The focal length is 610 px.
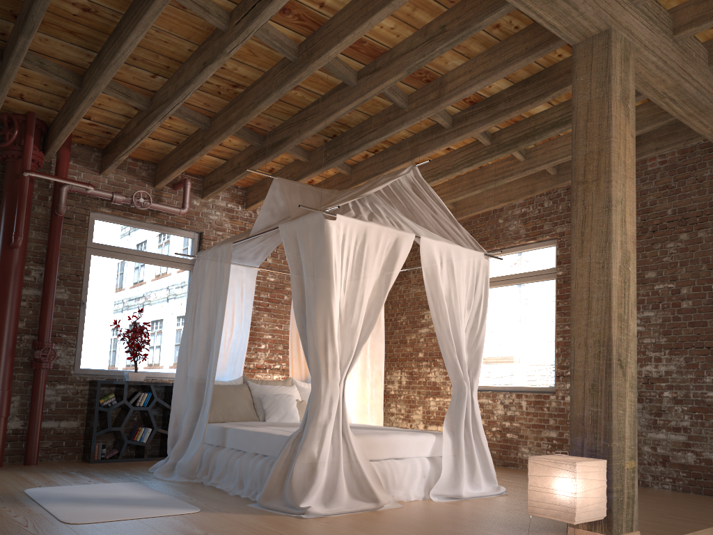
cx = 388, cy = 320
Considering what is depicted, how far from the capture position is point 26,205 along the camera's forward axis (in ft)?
19.7

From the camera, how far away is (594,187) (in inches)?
148

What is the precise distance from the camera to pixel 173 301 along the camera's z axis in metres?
7.30

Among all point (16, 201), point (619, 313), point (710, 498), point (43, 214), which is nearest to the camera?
point (619, 313)

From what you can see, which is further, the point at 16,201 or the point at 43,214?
the point at 43,214

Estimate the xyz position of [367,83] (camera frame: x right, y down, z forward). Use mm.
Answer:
(-167, -1962, 5094)

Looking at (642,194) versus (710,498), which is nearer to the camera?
(710,498)

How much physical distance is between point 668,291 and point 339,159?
3.55 m

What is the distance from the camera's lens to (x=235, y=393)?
19.6 feet

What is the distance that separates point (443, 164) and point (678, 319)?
295 cm

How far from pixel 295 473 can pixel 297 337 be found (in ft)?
9.21

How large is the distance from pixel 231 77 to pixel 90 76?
3.71ft

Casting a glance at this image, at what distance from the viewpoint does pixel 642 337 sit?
6.18 meters

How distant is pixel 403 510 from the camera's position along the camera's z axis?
4.34m

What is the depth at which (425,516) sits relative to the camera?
13.7 feet

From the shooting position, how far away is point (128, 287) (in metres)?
6.97

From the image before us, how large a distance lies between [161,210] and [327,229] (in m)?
3.26

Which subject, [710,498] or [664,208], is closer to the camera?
[710,498]

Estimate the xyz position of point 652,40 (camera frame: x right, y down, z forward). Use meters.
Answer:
(1.78, -1.88, 4.13)

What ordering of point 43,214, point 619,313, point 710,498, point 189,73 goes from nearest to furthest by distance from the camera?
point 619,313
point 189,73
point 710,498
point 43,214

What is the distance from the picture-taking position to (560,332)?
691 cm

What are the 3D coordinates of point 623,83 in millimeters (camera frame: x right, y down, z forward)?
(1473, -1481, 3844)

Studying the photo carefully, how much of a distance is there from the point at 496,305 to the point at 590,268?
405cm
